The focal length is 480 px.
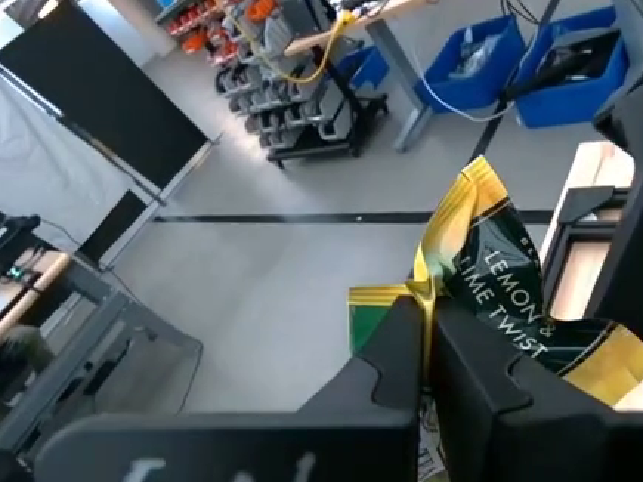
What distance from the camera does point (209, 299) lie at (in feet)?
9.87

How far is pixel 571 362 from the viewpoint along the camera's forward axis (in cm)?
10.1

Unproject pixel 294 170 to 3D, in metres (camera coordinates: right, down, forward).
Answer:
(-0.178, -0.500, 3.461)

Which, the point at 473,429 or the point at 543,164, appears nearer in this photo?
the point at 473,429

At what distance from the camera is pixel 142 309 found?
101.84 inches

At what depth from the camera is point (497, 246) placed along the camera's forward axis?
0.10 m

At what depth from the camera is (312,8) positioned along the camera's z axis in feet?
7.48

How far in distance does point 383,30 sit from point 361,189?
2.843 ft

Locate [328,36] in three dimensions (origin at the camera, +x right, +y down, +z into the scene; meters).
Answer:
(0.039, -0.966, 2.258)

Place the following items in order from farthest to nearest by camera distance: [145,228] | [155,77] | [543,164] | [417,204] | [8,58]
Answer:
[155,77] > [145,228] > [8,58] > [417,204] > [543,164]

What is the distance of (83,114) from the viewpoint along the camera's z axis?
431.5cm

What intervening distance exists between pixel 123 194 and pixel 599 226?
4546mm

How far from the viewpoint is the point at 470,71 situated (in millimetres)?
2387

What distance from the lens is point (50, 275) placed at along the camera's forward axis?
85.27 inches

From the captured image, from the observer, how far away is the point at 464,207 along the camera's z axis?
104 millimetres

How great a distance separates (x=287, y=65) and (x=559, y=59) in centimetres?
139.7

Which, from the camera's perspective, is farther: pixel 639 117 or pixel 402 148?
pixel 402 148

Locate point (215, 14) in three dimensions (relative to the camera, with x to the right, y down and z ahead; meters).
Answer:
(-0.572, -1.239, 2.682)

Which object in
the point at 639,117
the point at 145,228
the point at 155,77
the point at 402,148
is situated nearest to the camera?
the point at 639,117

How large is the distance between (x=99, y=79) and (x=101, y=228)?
1290 millimetres

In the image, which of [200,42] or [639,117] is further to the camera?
[200,42]

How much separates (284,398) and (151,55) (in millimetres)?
4207

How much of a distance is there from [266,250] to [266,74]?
40.28 inches
